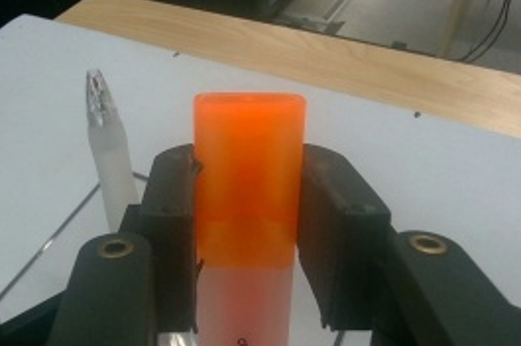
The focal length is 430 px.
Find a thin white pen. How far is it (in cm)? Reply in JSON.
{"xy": [107, 134], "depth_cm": 12.9}
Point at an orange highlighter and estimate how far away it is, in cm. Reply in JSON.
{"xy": [246, 122], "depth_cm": 9.4}
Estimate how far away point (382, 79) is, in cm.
35.2
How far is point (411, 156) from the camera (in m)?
0.268
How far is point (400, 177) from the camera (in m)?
0.258
